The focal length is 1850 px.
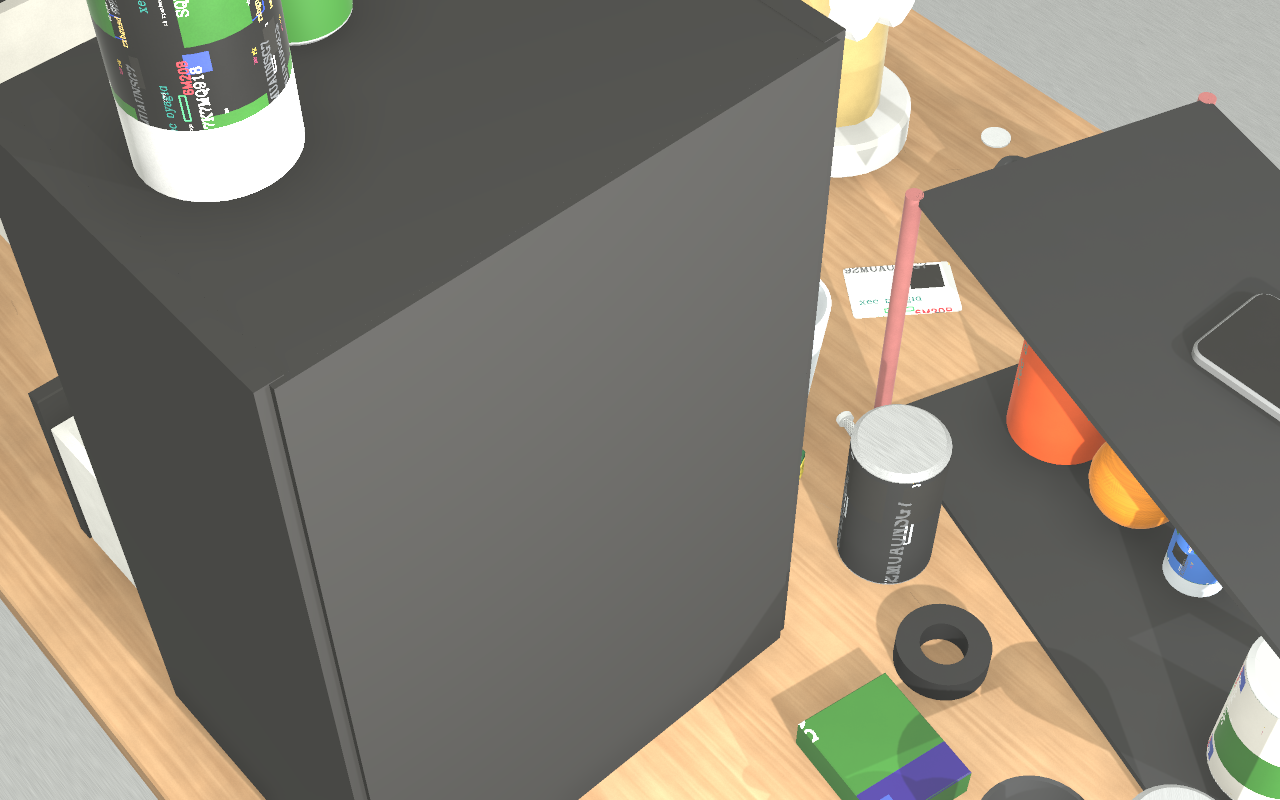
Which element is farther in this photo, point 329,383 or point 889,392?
point 889,392

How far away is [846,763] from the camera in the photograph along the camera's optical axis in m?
1.154

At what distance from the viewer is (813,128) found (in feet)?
2.914

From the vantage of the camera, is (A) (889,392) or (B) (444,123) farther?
(A) (889,392)

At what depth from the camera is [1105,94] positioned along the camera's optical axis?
2932 mm

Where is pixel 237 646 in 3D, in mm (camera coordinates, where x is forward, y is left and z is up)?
(989, 216, -132)

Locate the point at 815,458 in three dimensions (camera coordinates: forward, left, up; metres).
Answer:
(1.344, -0.128, -0.043)

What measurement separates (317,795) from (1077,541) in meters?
0.562

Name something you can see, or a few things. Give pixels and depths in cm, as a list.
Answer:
- card (923,291): 145.2 cm
- can (893,493): 119.0 cm

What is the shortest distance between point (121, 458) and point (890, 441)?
493 millimetres

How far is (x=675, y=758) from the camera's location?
1.185 metres

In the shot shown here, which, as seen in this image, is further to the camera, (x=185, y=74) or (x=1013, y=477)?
(x=1013, y=477)

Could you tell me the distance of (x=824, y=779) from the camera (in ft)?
3.855

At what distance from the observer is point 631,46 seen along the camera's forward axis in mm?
856

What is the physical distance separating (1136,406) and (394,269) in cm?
50.7

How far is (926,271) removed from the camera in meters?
1.466

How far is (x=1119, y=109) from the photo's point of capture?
2908mm
